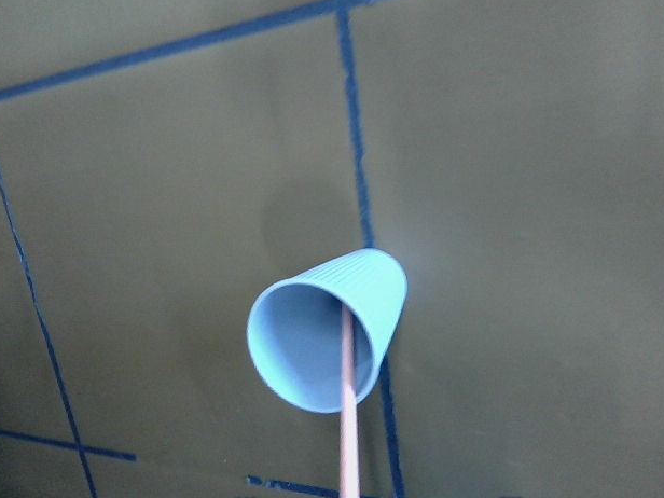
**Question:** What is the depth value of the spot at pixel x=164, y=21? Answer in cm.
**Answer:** Roughly 40 cm from the viewpoint.

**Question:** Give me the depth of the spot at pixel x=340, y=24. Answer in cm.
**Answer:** Roughly 35 cm.

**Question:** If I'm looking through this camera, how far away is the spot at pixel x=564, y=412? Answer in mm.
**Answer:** About 362 mm.

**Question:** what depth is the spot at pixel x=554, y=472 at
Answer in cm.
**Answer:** Around 37 cm.

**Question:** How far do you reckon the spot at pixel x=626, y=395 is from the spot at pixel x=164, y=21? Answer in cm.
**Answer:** Straight line: 44 cm.

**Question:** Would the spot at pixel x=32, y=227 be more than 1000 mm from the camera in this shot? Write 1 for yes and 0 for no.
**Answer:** 0

